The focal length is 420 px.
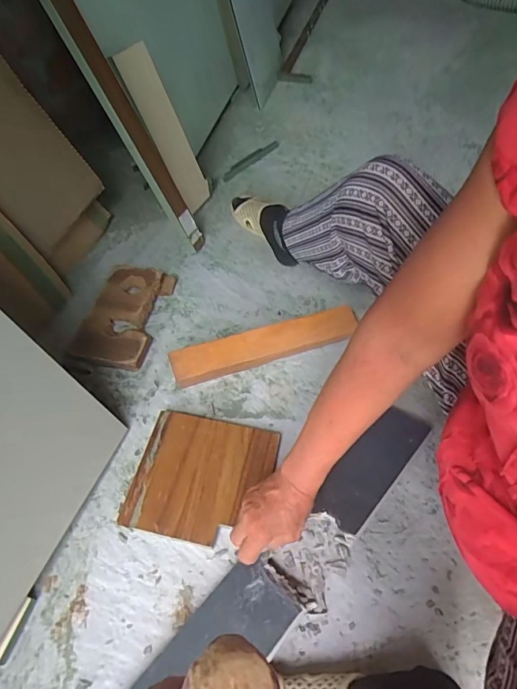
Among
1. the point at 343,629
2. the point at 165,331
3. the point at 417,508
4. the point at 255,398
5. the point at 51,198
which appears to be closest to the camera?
the point at 343,629

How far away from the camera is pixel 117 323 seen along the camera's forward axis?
0.756m

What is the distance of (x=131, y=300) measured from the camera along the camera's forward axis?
0.784 meters

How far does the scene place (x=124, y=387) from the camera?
0.689 metres

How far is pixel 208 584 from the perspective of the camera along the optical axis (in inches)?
20.49

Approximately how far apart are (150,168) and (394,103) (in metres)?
1.101

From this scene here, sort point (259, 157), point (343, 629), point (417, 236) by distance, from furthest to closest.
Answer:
1. point (259, 157)
2. point (343, 629)
3. point (417, 236)

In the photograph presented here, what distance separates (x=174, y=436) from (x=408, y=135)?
1062 millimetres

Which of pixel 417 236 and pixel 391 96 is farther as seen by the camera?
pixel 391 96

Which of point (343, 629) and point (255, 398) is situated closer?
point (343, 629)

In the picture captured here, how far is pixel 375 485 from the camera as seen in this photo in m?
0.549

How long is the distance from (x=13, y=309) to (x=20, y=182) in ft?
0.989

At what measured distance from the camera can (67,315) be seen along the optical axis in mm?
777

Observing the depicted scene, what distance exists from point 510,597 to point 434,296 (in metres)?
0.203

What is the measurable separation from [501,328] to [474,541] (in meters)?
0.171

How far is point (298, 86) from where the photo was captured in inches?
51.49

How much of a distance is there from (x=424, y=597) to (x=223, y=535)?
257mm

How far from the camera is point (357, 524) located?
0.519m

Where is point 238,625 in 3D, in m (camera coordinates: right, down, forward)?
(-0.022, 0.312, 0.467)

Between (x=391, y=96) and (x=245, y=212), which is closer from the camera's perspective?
(x=245, y=212)

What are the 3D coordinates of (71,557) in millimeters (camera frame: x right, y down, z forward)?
(-241, 273, 541)

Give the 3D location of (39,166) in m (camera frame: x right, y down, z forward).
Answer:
(-0.428, -0.347, 0.825)

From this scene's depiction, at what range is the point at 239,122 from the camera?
3.848 ft
